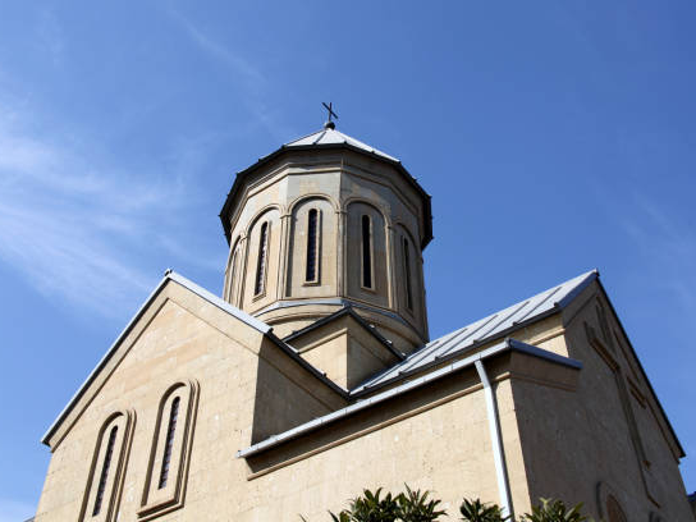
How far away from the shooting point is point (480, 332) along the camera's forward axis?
483 inches

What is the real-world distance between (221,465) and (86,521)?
243 cm

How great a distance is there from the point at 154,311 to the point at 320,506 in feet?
17.5

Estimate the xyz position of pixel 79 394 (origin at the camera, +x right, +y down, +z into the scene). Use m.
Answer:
(-4.35, 2.17, 11.97)

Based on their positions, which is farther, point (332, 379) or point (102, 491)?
point (332, 379)

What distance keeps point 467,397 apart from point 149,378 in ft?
18.2

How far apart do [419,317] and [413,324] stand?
0.49m

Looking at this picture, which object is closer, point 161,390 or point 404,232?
point 161,390

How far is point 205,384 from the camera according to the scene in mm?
10365

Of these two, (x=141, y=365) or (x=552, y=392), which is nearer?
(x=552, y=392)

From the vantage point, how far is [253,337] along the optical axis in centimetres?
1025

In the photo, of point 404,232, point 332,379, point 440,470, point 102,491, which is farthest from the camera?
point 404,232

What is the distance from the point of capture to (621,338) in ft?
40.4

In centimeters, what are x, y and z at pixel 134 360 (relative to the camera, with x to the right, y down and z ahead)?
(-338, 158, 1170)

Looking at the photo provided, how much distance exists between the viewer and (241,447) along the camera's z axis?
30.2ft

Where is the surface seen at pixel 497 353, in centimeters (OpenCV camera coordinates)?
(156, 97, 761)

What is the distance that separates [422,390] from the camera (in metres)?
8.04

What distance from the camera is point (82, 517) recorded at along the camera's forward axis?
1023 cm

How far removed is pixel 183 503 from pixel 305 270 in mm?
6909

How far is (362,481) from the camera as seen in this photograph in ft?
26.1

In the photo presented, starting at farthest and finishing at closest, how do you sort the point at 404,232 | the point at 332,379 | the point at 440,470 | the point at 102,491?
the point at 404,232, the point at 332,379, the point at 102,491, the point at 440,470

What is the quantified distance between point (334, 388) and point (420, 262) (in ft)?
23.1

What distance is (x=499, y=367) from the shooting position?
25.0 feet
